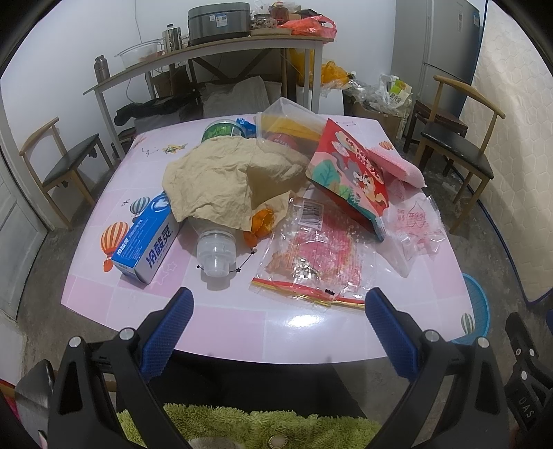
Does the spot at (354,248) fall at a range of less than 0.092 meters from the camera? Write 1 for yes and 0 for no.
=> 0
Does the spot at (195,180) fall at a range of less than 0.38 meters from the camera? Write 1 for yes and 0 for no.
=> 1
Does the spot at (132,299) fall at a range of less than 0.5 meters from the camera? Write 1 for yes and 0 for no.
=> 1
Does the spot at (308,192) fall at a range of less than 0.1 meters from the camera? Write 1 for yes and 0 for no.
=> 0
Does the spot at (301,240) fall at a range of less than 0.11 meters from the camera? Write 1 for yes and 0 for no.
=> 0
